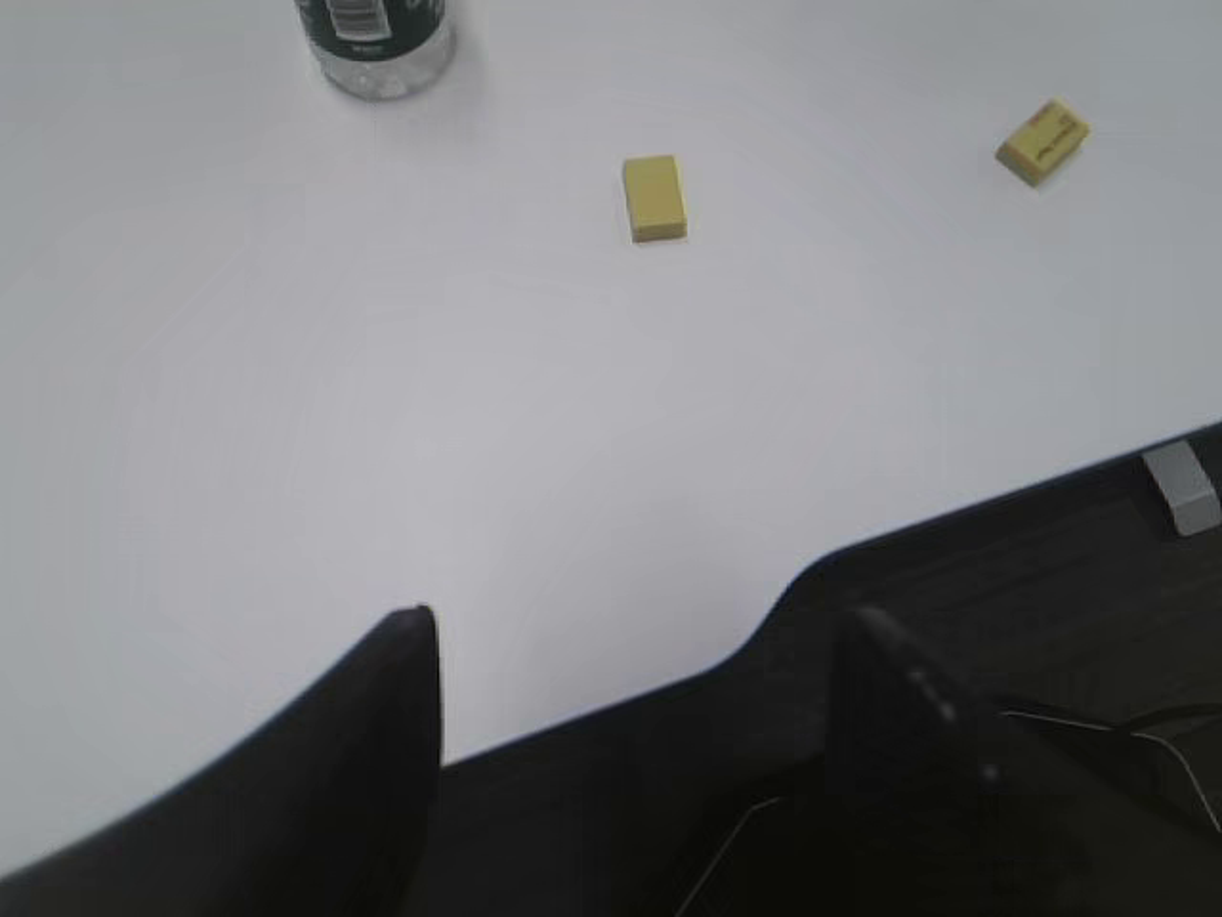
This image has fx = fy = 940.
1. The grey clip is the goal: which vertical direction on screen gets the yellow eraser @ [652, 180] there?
Down.
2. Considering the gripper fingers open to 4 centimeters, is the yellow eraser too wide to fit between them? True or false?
False.
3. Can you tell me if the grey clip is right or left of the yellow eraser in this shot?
Right.
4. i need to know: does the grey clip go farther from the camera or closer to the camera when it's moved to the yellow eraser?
Closer.
